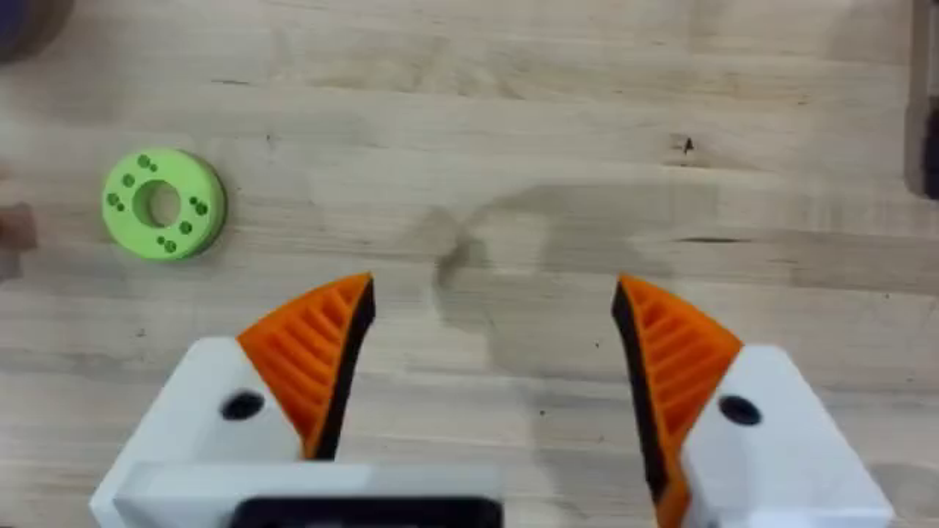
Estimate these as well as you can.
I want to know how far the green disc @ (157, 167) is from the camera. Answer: 0.420 meters.
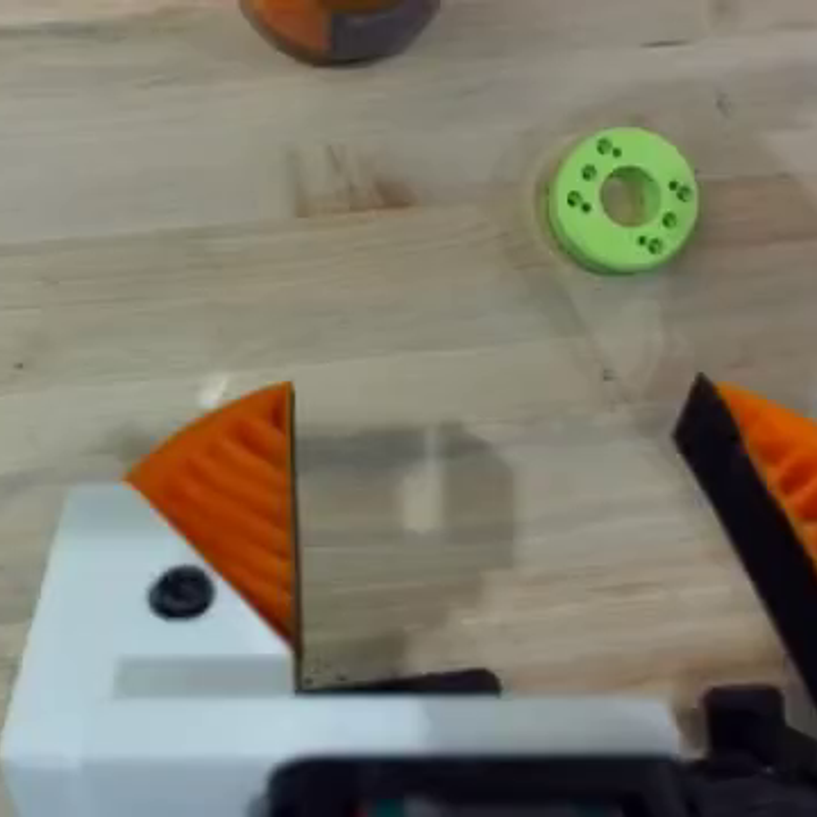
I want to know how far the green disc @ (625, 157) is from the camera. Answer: 0.508 meters.
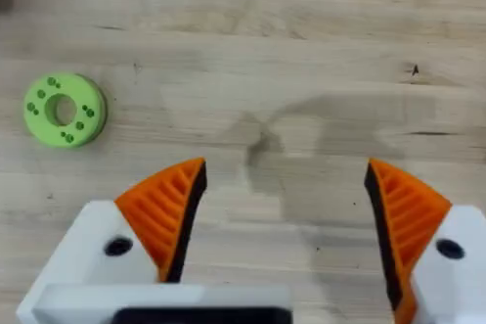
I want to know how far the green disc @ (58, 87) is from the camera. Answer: 0.421 meters.
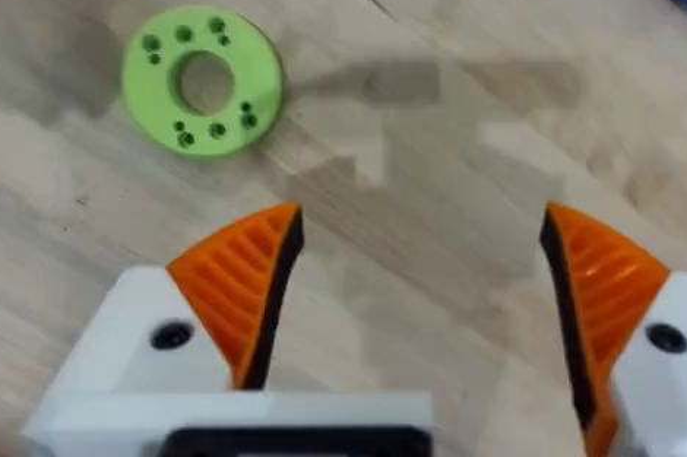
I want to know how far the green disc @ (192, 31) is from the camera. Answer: 0.307 meters.
